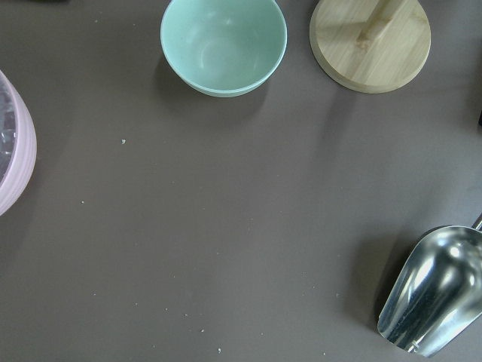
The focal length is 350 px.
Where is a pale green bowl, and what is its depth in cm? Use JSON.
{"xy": [224, 45], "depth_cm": 41.7}
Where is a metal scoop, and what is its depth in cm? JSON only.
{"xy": [434, 301], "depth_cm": 36.9}
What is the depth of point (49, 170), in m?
0.397
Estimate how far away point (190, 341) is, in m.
0.374
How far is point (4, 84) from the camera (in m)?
0.311
